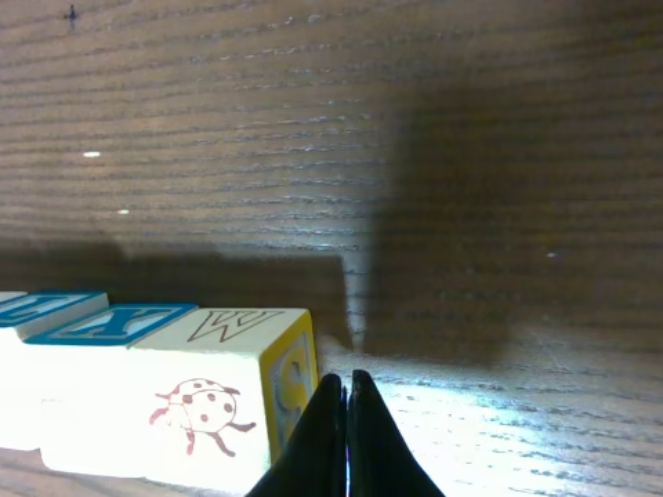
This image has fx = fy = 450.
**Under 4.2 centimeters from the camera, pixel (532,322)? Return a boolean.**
false

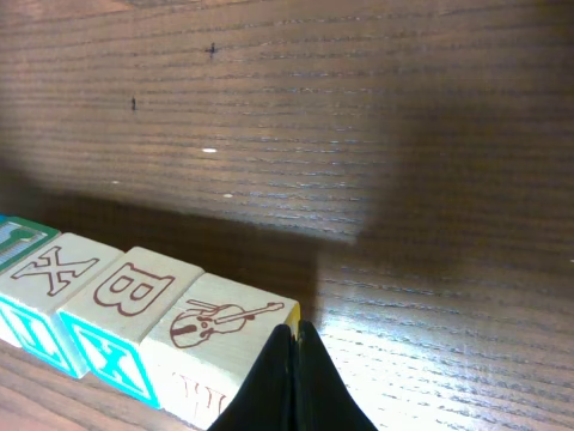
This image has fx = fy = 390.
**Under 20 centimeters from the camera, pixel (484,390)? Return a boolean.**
true

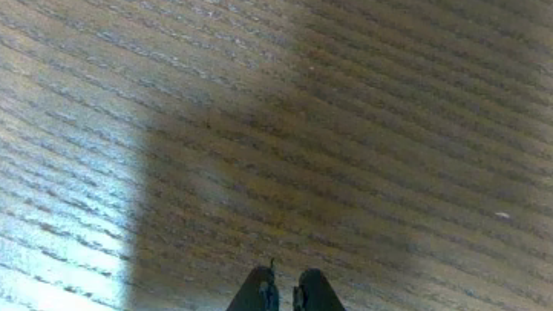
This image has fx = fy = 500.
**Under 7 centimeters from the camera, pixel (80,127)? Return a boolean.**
false

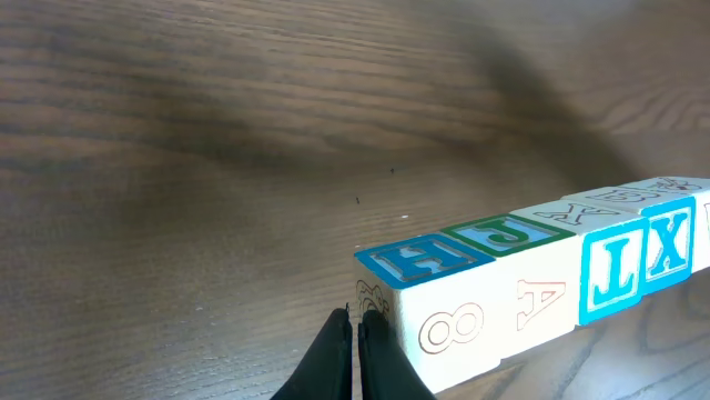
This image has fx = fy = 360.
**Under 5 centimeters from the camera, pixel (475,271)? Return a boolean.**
false

